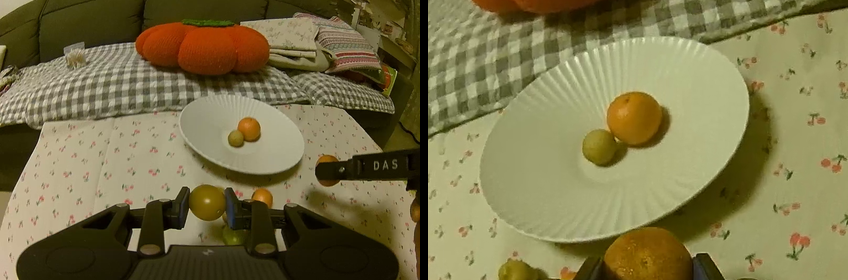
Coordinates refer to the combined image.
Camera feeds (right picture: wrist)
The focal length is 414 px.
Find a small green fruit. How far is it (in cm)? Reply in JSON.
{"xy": [599, 146], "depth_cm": 30.5}
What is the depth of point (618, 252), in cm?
12.9
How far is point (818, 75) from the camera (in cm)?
31.1
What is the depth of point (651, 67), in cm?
34.3
